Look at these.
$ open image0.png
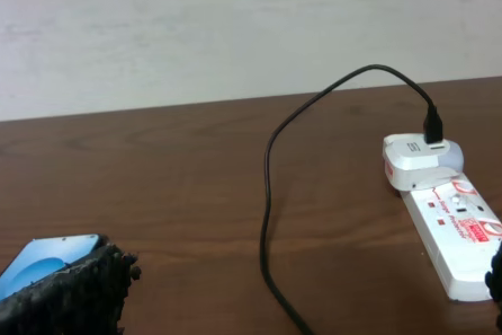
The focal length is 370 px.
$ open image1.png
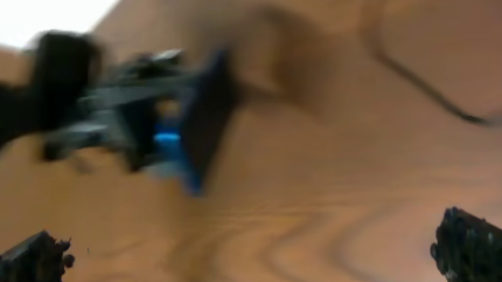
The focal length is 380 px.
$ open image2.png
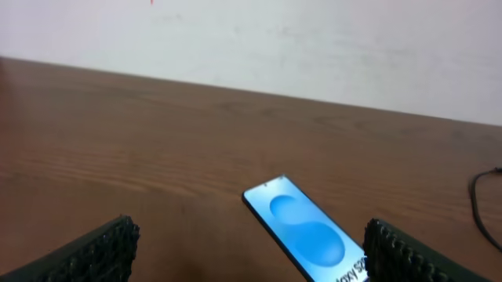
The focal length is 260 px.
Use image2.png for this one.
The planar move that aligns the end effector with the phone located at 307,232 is 6.2 cm right and 14.4 cm down.
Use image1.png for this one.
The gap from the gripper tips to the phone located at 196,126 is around 22.6 cm.
